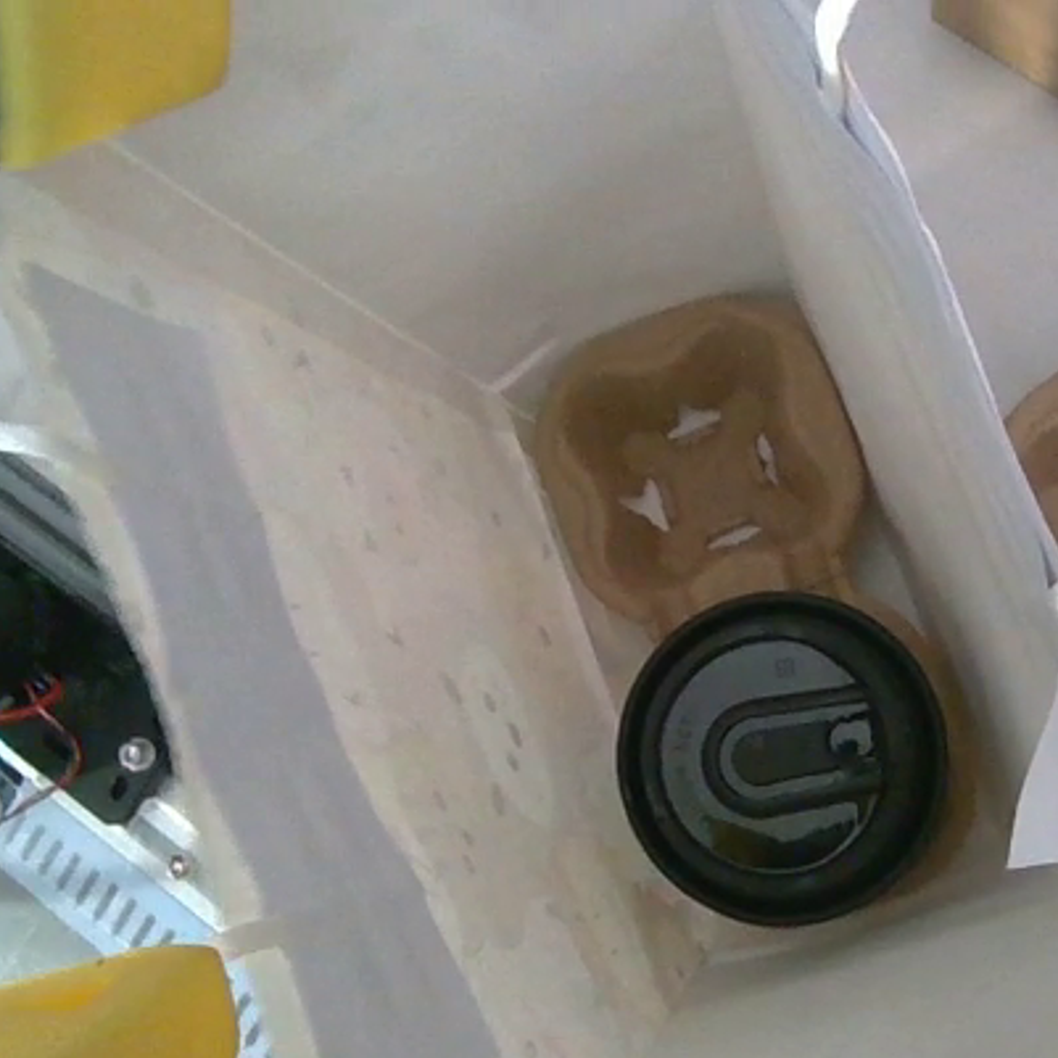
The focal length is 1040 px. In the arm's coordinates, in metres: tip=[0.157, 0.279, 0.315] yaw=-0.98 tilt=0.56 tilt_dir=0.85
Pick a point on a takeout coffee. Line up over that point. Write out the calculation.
Takeout coffee: at (787, 758)
Where the gripper would land: (802, 809)
Gap right in the image: about -0.004 m
Gap up in the image: about 0.014 m
Image right, in the arm's axes = (cos(yaw), sin(yaw)) = (cos(-0.98), sin(-0.98)) = (0.557, -0.830)
Image up, in the arm's axes = (-sin(yaw), cos(yaw)) = (0.830, 0.557)
Move = gap right * image right + gap up * image up = -0.004 * (0.557, -0.830) + 0.014 * (0.830, 0.557) = (0.009, 0.011) m
Goal = tip + move = (0.157, 0.279) + (0.009, 0.011) = (0.166, 0.290) m
Length of the move = sqrt(0.009^2 + 0.011^2) = 0.014 m
Lined up to begin with (within 0.02 m)? 0.014 < 0.02, so yes
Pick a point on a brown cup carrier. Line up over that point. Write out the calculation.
Brown cup carrier: at (703, 489)
Where the gripper would land: (802, 809)
Gap right in the image: about -0.043 m
Gap up in the image: about 0.107 m
Image right, in the arm's axes = (cos(yaw), sin(yaw)) = (cos(-0.98), sin(-0.98)) = (0.557, -0.830)
Image up, in the arm's axes = (-sin(yaw), cos(yaw)) = (0.830, 0.557)
Move = gap right * image right + gap up * image up = -0.043 * (0.557, -0.830) + 0.107 * (0.830, 0.557) = (0.065, 0.095) m
Goal = tip + move = (0.157, 0.279) + (0.065, 0.095) = (0.222, 0.374) m
Length of the move = sqrt(0.065^2 + 0.095^2) = 0.115 m
Lined up to begin with (within 0.02 m)? 0.115 >= 0.02, so no
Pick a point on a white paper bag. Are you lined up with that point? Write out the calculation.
White paper bag: at (320, 790)
Where the gripper would land: (802, 809)
Gap right in the image: about -0.075 m
Gap up in the image: about 0.013 m
Image right, in the arm's axes = (cos(yaw), sin(yaw)) = (cos(-0.98), sin(-0.98)) = (0.557, -0.830)
Image up, in the arm's axes = (-sin(yaw), cos(yaw)) = (0.830, 0.557)
Move = gap right * image right + gap up * image up = -0.075 * (0.557, -0.830) + 0.013 * (0.830, 0.557) = (-0.031, 0.069) m
Goal = tip + move = (0.157, 0.279) + (-0.031, 0.069) = (0.126, 0.348) m
Length of the move = sqrt((-0.031)^2 + 0.069^2) = 0.076 m
Lined up (within 0.02 m)? 0.076 >= 0.02, so no
